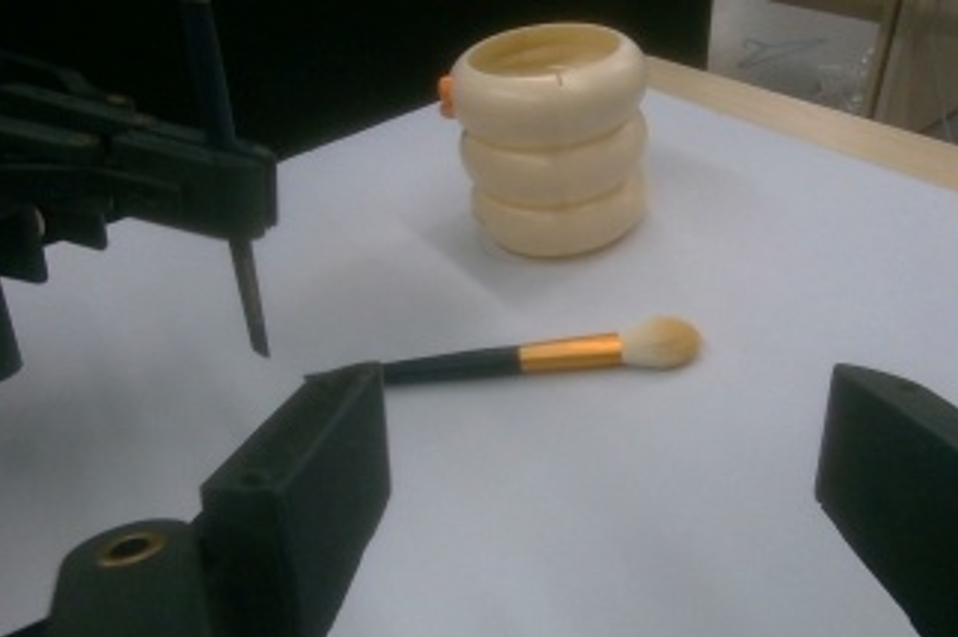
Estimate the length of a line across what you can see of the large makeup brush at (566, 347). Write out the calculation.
Physical size ~ 12.1 cm
Opposite edges: (434, 355), (701, 340)
Apparent size = sqrt((701 - 434)**2 + (355 - 340)**2) = 267 px
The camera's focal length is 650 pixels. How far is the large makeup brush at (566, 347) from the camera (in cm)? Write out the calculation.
Distance from the camera = focal length * physical size / apparent size = 650 * 12.1 / 267 = 29.5 cm
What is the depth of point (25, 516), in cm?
26.8
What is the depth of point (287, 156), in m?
0.590
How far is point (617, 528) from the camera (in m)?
0.235
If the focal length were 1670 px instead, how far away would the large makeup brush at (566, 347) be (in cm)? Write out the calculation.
Distance from the camera = focal length * physical size / apparent size = 1670 * 12.1 / 267 = 75.7 cm
